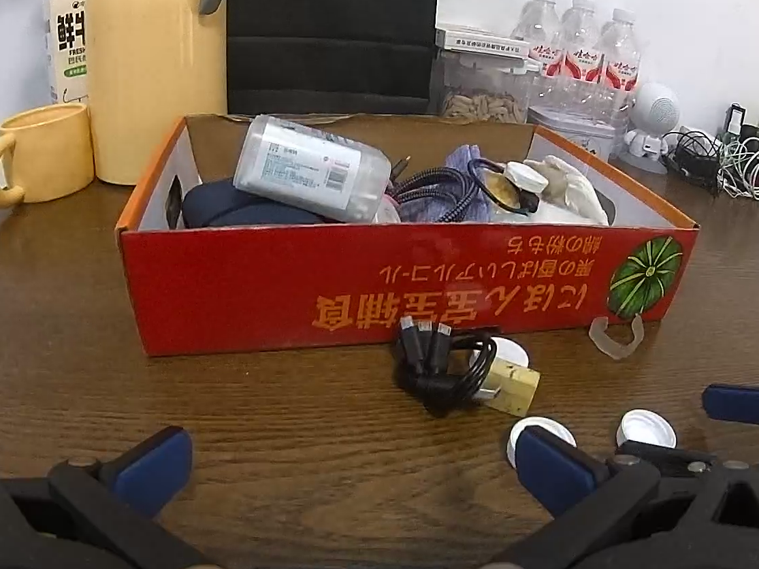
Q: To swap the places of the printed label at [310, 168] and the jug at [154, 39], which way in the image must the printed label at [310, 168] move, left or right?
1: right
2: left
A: 2
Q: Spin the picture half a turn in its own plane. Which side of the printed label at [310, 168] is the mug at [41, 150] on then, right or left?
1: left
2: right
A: 2
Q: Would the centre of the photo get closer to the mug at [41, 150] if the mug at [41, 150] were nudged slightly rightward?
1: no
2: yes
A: 2
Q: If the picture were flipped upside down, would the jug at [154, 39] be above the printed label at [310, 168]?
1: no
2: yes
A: 1
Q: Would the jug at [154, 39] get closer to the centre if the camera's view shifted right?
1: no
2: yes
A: 1
